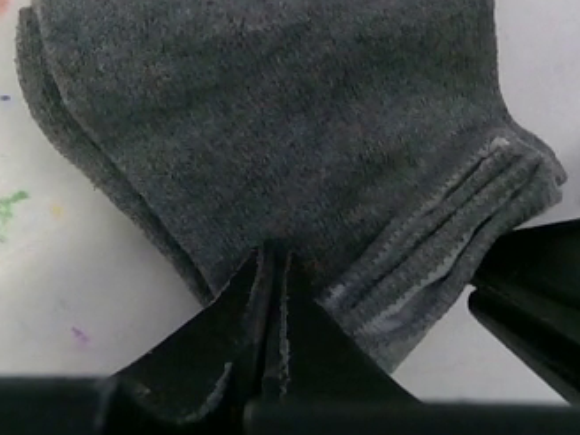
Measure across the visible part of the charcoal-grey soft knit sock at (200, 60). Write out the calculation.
Actual size ≈ 10.7 cm
Edges: (20, 60), (496, 60)
Size in the image = 496 − 20 = 476 px
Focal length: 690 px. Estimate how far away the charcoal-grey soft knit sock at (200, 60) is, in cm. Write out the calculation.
Depth = focal length × actual size / size in the image = 690 × 10.7 / 476 = 15.5 cm
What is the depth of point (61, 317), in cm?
13.9
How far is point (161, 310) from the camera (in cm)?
14.7
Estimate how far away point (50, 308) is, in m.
0.138
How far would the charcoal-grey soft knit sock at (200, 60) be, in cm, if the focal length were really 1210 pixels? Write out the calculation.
Depth = focal length × actual size / size in the image = 1210 × 10.7 / 476 = 27.2 cm
